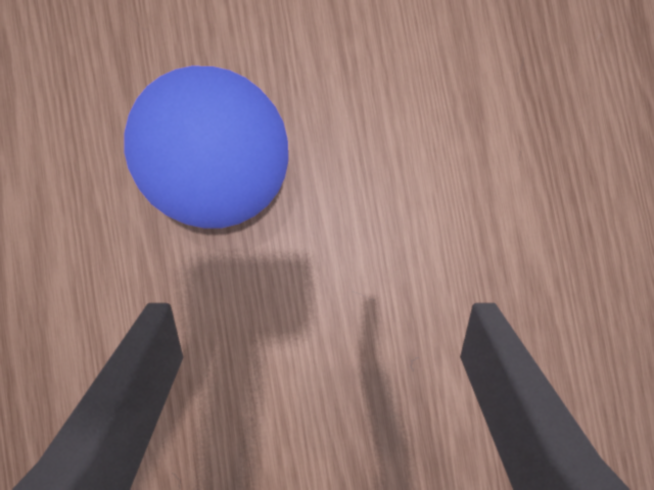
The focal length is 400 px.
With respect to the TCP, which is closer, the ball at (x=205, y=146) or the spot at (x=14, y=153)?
the ball at (x=205, y=146)
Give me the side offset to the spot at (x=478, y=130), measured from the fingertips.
7.1 centimetres right
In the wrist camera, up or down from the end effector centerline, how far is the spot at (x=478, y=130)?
0.4 centimetres up
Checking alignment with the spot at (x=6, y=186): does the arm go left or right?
left
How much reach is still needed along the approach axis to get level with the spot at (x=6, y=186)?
about 10.3 centimetres
